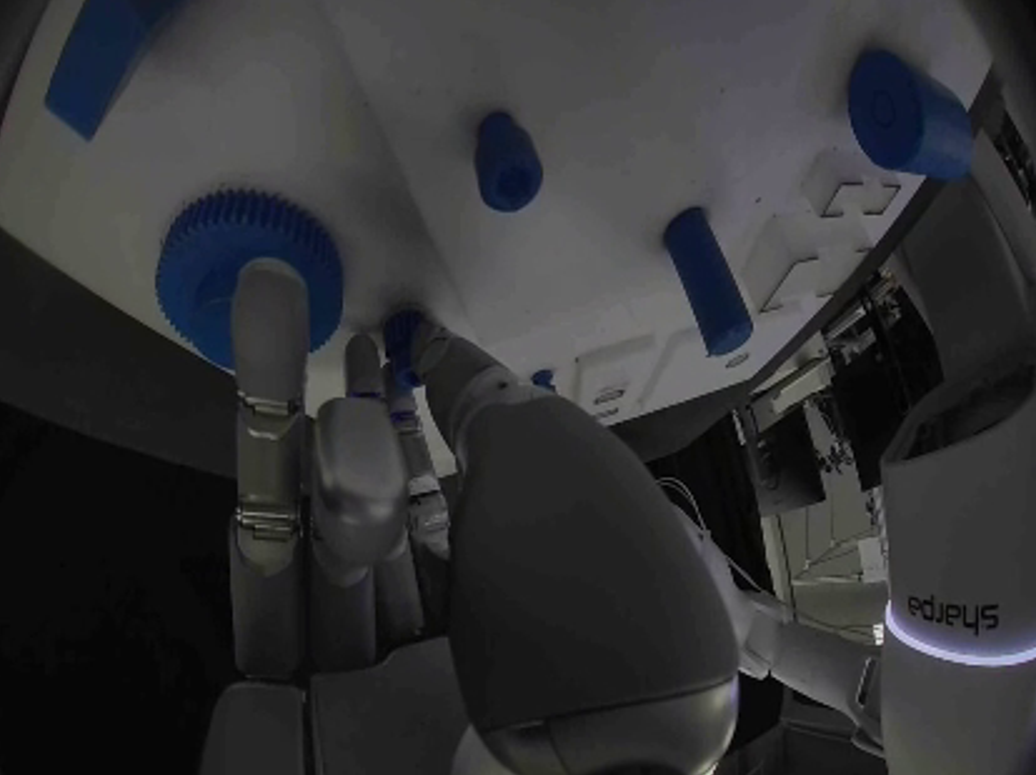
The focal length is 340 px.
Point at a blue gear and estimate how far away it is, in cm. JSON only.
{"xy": [208, 261], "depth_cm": 6.9}
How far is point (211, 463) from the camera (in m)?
0.218
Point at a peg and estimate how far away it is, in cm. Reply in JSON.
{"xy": [506, 161], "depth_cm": 5.6}
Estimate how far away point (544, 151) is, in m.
0.068
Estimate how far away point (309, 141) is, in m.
0.065
